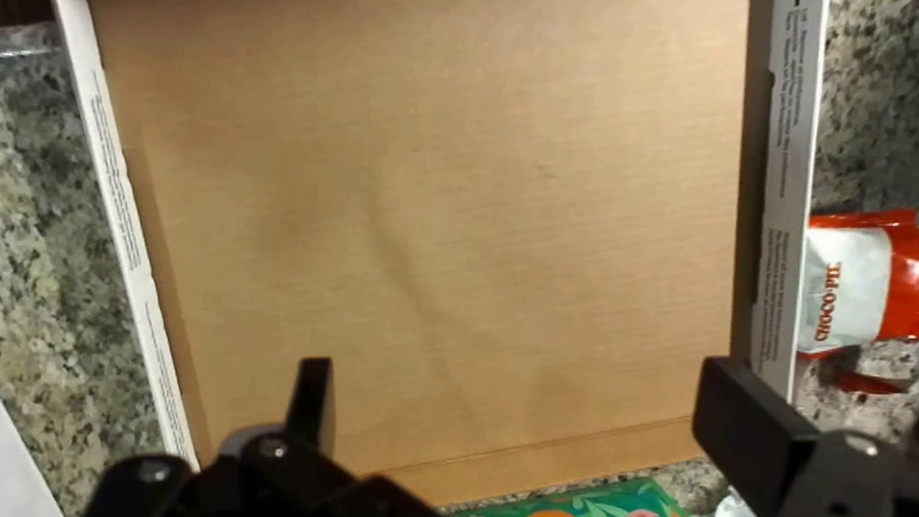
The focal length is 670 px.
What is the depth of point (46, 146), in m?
0.376
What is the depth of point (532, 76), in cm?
39.5
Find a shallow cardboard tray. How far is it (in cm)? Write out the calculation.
Location: (446, 216)
Edge pixels: (117, 245), (800, 245)
Apparent span = 800 − 117 = 683 px
Real span ≈ 41.1 cm
Depth = focal length × real span ÷ apparent span = 670 × 41.1 ÷ 683 = 40.3 cm
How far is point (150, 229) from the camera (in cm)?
39.3
